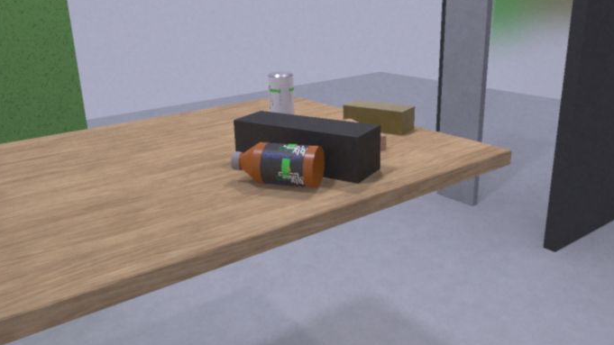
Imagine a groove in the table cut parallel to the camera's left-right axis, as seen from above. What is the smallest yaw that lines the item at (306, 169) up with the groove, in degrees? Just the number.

18

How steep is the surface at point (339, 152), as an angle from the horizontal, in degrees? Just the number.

90

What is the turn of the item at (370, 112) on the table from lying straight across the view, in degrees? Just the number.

35

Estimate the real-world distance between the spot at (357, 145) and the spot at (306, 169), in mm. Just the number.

92

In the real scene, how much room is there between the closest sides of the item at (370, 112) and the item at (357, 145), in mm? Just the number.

213

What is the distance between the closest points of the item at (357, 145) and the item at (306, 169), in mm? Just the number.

9

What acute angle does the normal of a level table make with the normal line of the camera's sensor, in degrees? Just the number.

71

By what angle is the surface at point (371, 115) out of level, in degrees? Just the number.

90

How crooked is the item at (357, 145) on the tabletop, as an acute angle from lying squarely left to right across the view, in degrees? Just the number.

32

